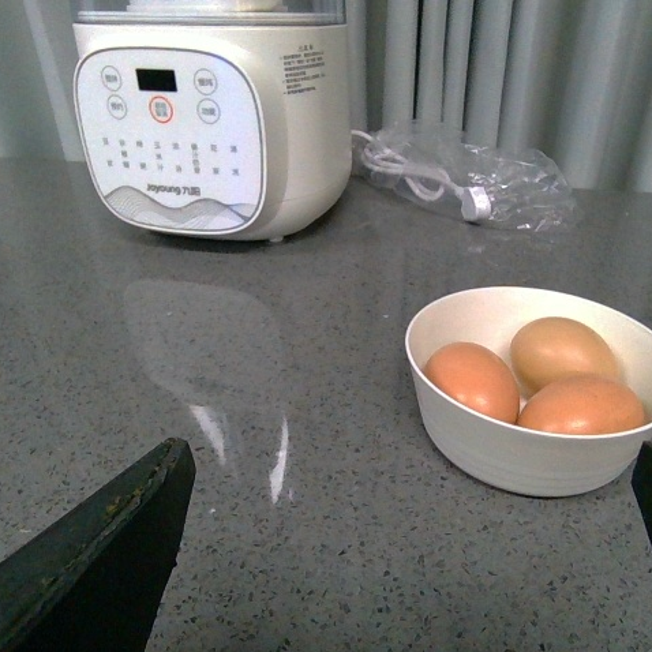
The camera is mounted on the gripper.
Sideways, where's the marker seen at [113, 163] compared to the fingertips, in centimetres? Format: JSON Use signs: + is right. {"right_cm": null}
